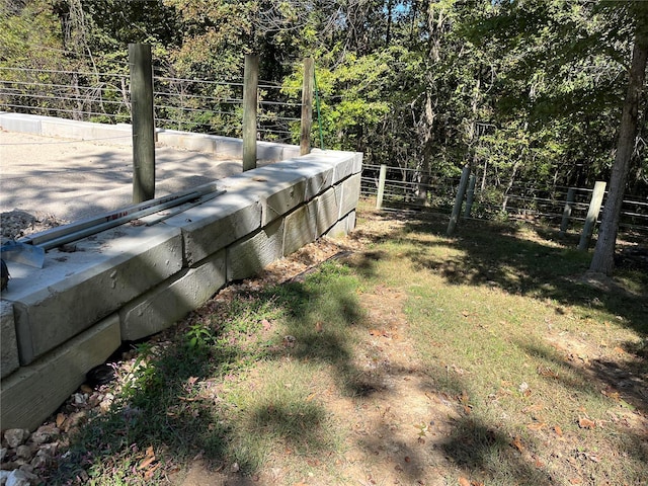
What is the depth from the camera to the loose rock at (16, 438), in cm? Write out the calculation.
Edge pixels: (3, 435), (29, 435)
Physical span parallel to the image plane ≈ 10.8 cm
Apparent span = 29 − 3 = 26 px
Focal length ≈ 470 px
Distance from the camera = focal length × physical span / apparent span = 470 × 10.8 / 26 = 195.2 cm
